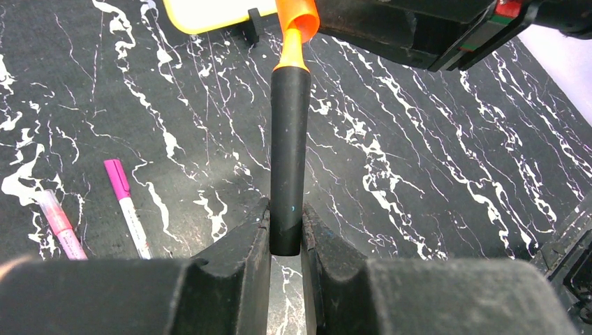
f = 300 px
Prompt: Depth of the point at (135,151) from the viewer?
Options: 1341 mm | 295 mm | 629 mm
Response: 295 mm

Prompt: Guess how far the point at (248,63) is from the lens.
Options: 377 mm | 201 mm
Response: 377 mm

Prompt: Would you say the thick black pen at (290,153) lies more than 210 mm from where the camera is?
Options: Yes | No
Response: No

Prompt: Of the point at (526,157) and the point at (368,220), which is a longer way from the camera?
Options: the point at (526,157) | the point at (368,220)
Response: the point at (526,157)

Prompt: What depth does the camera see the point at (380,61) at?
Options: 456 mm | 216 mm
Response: 456 mm

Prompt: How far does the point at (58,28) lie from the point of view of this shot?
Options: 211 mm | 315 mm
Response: 315 mm

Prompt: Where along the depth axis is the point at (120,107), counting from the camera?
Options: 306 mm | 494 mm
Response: 306 mm

